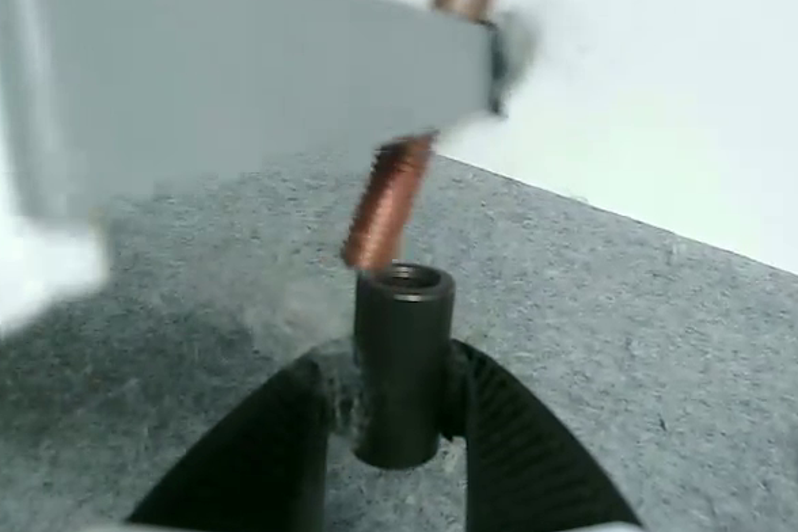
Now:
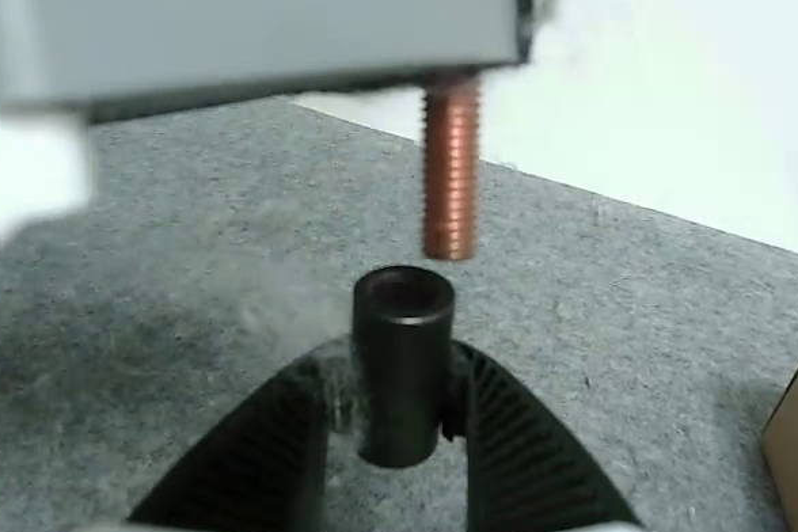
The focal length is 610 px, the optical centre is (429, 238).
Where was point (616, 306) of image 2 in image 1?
[692, 348]
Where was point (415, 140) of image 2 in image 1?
[488, 170]
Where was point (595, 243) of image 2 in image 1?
[668, 283]
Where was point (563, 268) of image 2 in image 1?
[636, 305]
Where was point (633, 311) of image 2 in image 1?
[709, 355]
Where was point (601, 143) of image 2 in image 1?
[678, 181]
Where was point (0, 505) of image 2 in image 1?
[87, 501]
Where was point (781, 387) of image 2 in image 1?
out of view
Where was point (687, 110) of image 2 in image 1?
[771, 152]
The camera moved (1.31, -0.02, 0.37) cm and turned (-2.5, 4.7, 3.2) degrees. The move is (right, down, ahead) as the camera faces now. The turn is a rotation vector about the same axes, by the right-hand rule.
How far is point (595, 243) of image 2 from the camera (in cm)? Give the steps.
In image 1: (668, 283)
Lens distortion: small
Corrected for the turn = (668, 283) rotated by (2.5, -4.7, -3.2) degrees = (613, 244)
Parallax in x = 613 − 595 = 18 px
Pixels from centre = 613 − 429 = 184 px
Depth = (focal length × move right − pixels from centre × move ahead) ÷ parallax = (610 × 1.31 − 184 × 0.37) ÷ 18 = (799.1 − 68.08) ÷ 18 = 731.02 ÷ 18 = 40.6 cm
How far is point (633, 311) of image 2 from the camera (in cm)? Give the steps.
In image 1: (709, 355)
Lens distortion: small
Corrected for the turn = (709, 355) rotated by (2.5, -4.7, -3.2) degrees = (654, 310)
Parallax in x = 654 − 633 = 21 px
Pixels from centre = 654 − 429 = 225 px
Depth = (focal length × move right − pixels from centre × move ahead) ÷ parallax = (610 × 1.31 − 225 × 0.37) ÷ 21 = (799.1 − 83.25) ÷ 21 = 715.85 ÷ 21 = 34.1 cm
